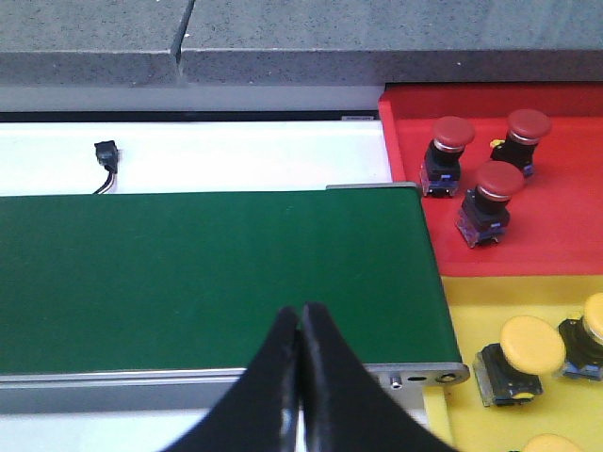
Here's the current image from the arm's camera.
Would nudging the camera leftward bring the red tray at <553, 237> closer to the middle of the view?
No
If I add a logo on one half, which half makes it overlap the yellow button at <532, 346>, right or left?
Right
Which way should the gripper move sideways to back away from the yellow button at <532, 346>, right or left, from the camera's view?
Left
